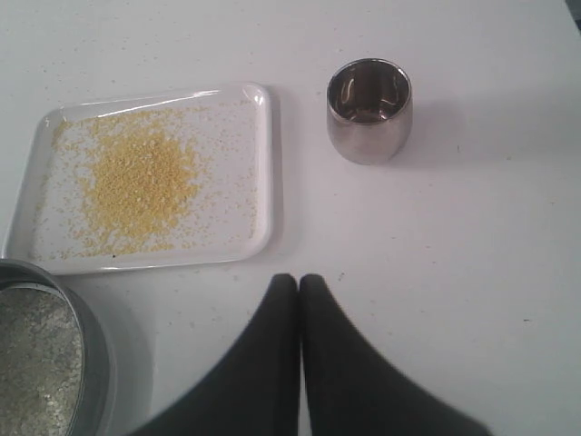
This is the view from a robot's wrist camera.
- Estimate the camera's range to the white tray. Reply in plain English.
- Roughly 16.7 in.
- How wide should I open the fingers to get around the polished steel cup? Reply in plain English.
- Around 2.7 in across.
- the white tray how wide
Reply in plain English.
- Best guess: 10.5 in.
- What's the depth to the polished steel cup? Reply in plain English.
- Close to 16.1 in.
